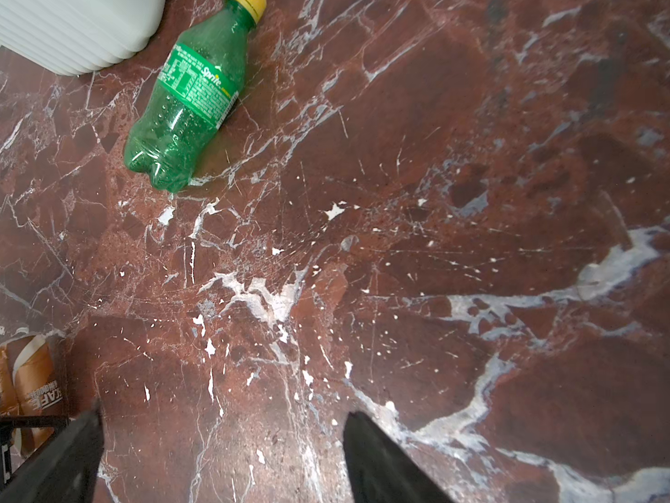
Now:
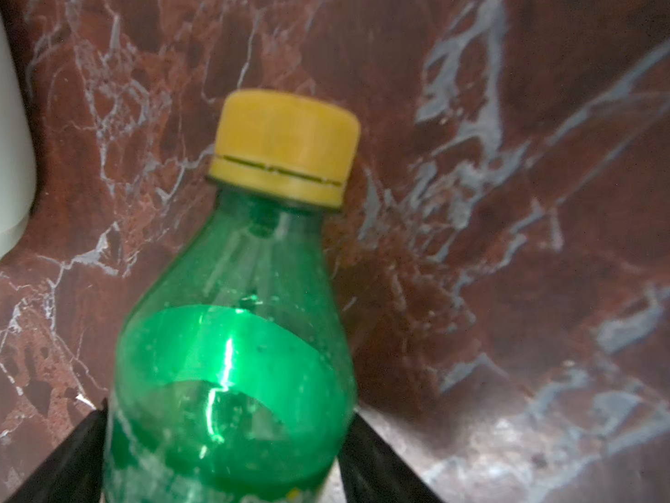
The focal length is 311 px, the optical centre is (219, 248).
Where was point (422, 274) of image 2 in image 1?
[285, 69]
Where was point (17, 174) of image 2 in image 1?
[155, 15]
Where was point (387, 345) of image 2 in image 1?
[267, 95]
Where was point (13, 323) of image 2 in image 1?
[112, 102]
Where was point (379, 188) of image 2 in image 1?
[281, 39]
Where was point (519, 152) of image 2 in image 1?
[319, 29]
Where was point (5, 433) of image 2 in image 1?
[76, 168]
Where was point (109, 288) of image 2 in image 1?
hidden
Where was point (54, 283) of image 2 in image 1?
[144, 80]
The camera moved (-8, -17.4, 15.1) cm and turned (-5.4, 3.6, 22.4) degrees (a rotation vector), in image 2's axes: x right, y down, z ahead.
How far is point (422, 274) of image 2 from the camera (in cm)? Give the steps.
Match in image 1: (285, 69)
Lens distortion: small, but non-square pixels can throw off triangulation
Depth: about 8.8 cm
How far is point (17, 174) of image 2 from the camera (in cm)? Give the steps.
Match in image 1: (155, 15)
Lens distortion: small, but non-square pixels can throw off triangulation
Depth: about 13.5 cm
